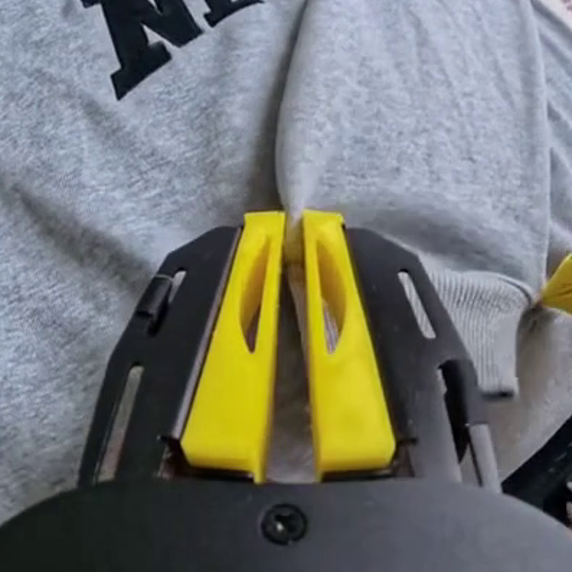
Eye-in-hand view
Estimate the distance between the camera and the spot at pixel column 548, row 337.
Estimated at 243 mm.
Where along the depth axis is the spot at pixel column 323, row 75, counting from the camera?
It's about 274 mm away.
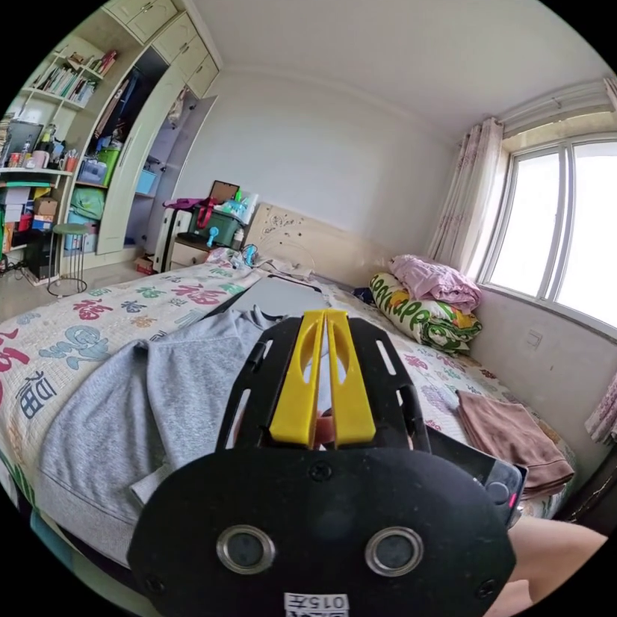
Estimate the distance between the camera and the spot at pixel column 293, row 165.
Estimated at 2410 mm.
Where along the depth axis is the spot at pixel column 323, row 182, counting from the camera?
It's about 2475 mm away.
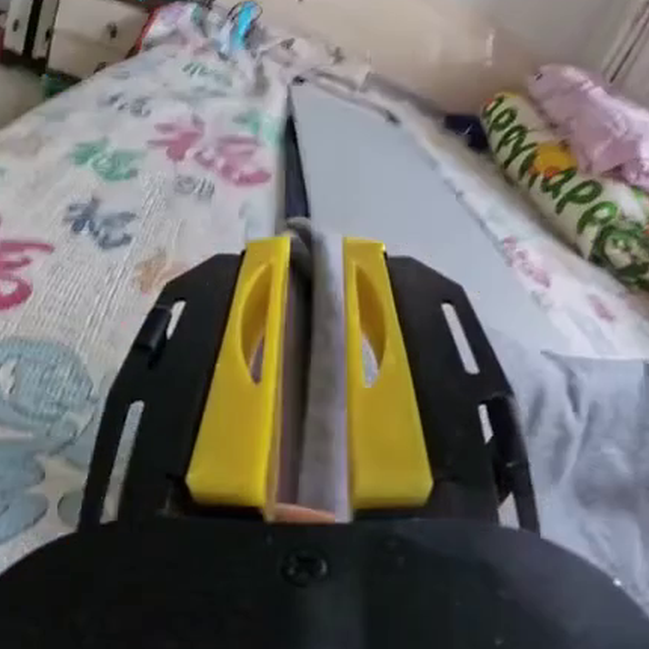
Estimate the distance between the camera and the spot at pixel column 278, row 49.
Estimated at 1644 mm.
Where along the depth axis is the spot at pixel column 193, row 50, counting from the camera?
It's about 1252 mm away.
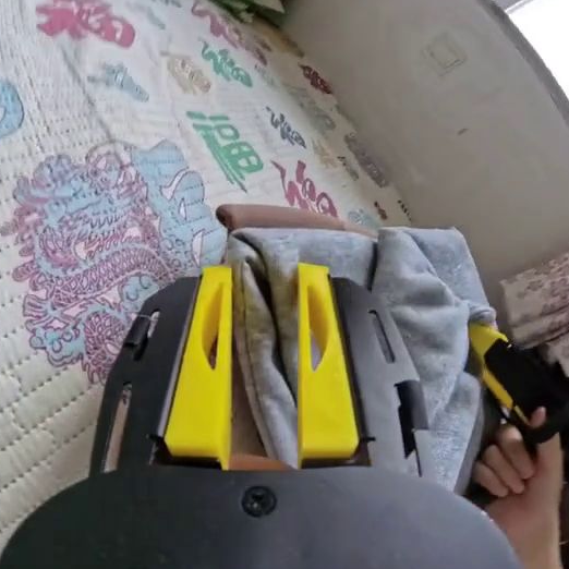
Estimate the distance between the camera and the spot at pixel column 280, row 149.
Estimated at 475 mm.
Where along the depth axis is the spot at pixel column 44, row 50, counting from the camera?
It's about 185 mm away.
